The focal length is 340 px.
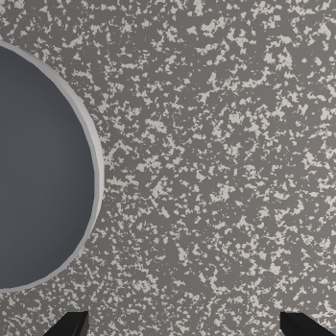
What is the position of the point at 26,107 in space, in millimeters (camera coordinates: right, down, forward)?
(-112, -47, 263)

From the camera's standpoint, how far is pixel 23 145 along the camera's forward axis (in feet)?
0.890

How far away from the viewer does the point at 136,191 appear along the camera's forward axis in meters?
0.274

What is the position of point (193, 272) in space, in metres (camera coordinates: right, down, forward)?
(0.021, 0.087, 0.285)

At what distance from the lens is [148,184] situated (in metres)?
0.272

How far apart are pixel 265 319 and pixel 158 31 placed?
0.802 feet

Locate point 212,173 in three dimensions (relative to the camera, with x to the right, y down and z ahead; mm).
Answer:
(34, 4, 264)

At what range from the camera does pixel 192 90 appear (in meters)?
0.251

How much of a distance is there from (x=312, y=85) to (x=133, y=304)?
0.228m

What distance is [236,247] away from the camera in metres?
0.276

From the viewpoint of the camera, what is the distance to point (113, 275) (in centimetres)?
29.5

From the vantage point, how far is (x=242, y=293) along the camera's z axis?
285 mm

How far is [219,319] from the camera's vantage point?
293mm

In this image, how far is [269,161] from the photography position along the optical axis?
257 millimetres
